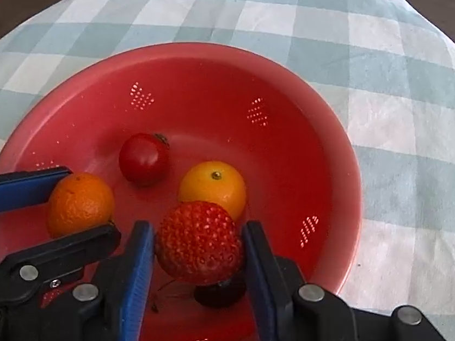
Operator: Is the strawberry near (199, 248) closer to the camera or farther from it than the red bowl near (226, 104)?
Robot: closer
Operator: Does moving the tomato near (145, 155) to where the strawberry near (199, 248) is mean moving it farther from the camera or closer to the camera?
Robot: closer
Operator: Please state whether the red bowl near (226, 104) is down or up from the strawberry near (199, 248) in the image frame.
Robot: up
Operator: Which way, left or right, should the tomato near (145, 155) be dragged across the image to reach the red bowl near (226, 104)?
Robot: right
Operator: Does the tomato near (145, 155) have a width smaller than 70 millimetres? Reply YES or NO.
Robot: YES
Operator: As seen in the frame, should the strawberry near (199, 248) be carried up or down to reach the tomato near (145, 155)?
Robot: up
